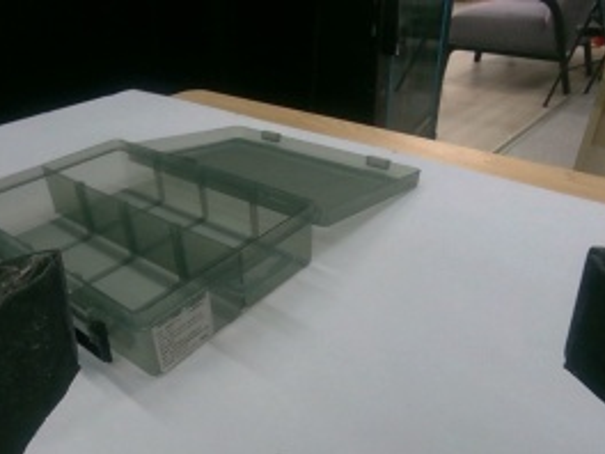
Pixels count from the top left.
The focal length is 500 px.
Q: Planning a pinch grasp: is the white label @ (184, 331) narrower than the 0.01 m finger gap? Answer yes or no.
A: No
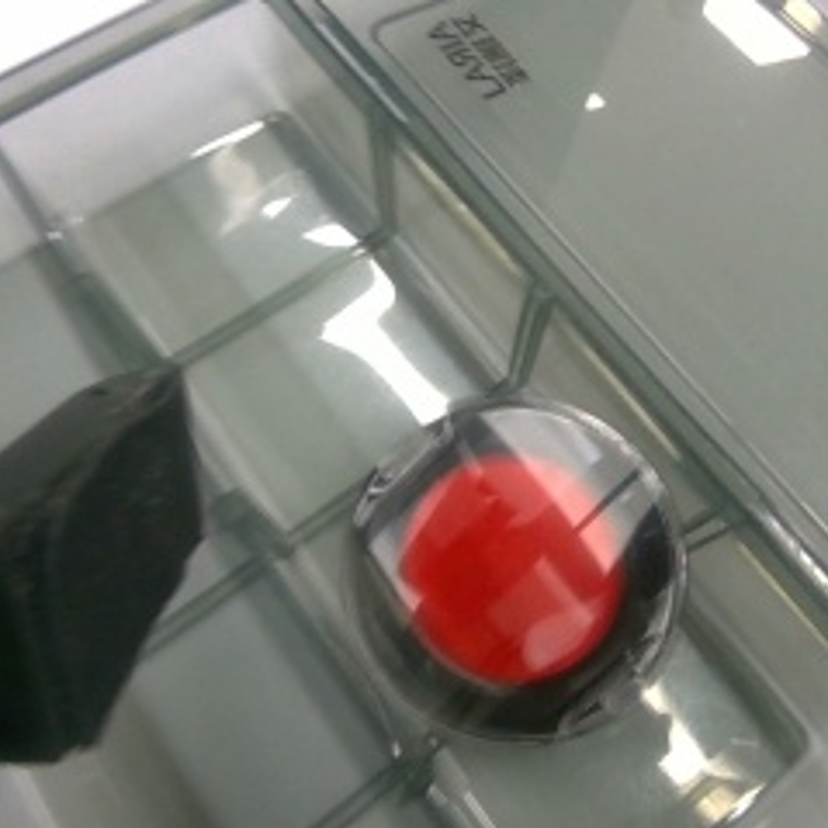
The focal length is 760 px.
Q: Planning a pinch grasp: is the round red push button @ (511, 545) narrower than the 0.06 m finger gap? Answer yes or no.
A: Yes
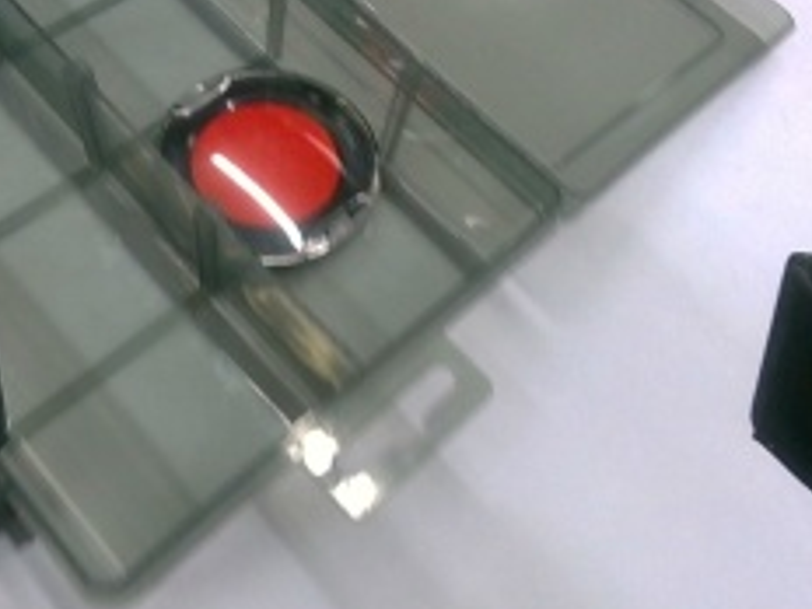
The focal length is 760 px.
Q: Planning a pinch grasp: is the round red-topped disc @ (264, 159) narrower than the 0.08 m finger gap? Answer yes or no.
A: Yes
